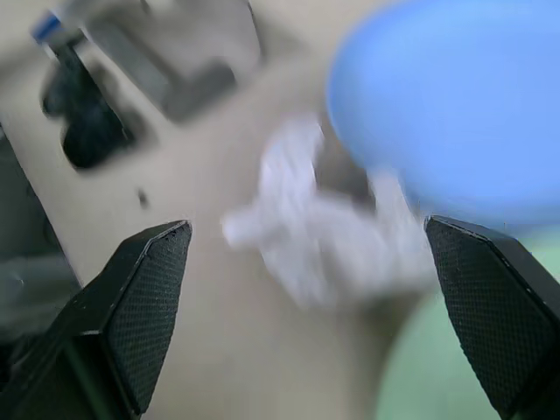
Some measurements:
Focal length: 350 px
### Find out if point (352, 324) is farther than 68 mm from the camera
Reply YES or NO.
YES

### What's the distance to point (520, 263) from the camera position? Use millimetres.
Approximately 68 mm.

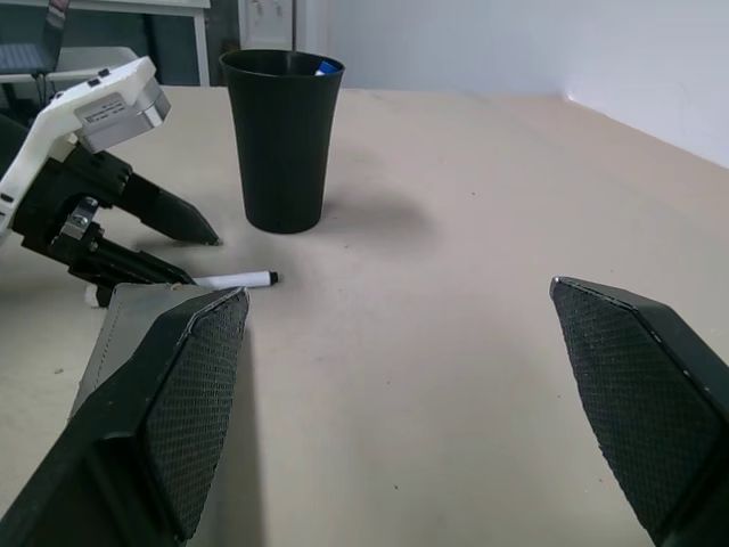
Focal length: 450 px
### Find out if point (587, 294) is farther than 47 mm from the camera
Reply YES or NO.
YES

### What's the distance to point (410, 325) from the camera position? Use millimetres.
Approximately 272 mm.

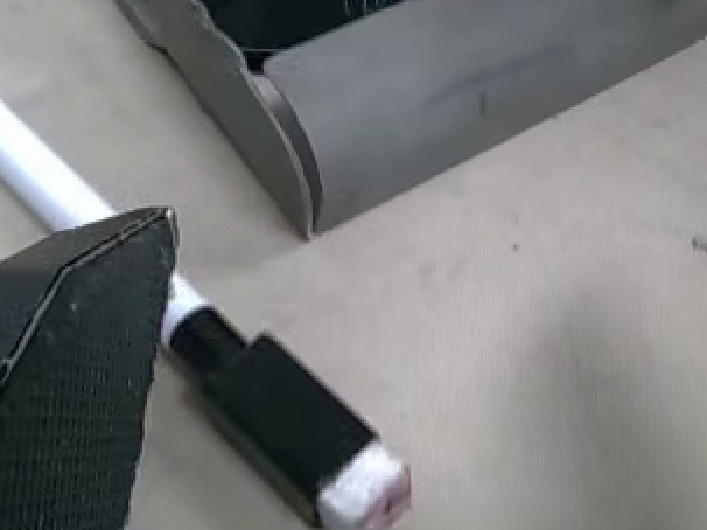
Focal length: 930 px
### Find out if point (547, 80) is farther than 240 mm from the camera
Reply YES or NO.
NO

### What's the distance to point (73, 50) from the camera position? Use millimetres.
Approximately 195 mm.

